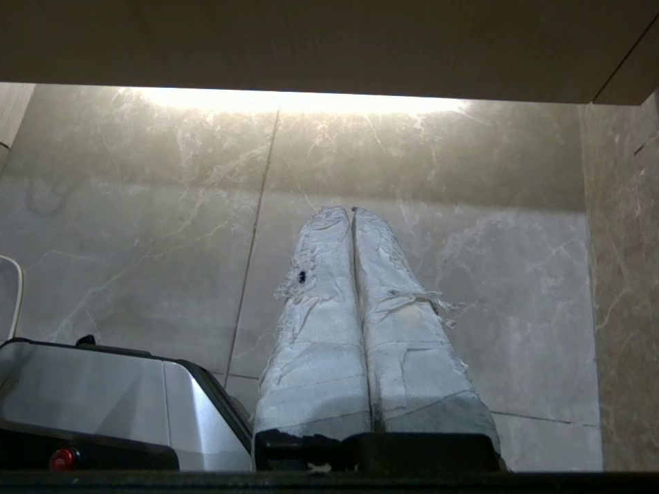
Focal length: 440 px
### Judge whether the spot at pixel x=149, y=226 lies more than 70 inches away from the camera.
no

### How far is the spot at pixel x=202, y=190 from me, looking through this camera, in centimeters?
The spot at pixel x=202, y=190 sits about 85.4 centimeters away.

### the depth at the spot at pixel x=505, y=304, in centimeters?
It's about 72.9 centimeters away.

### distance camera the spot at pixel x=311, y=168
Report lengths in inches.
33.5 inches, roughly.

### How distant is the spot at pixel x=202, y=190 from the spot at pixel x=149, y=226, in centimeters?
roughly 12.3 centimeters

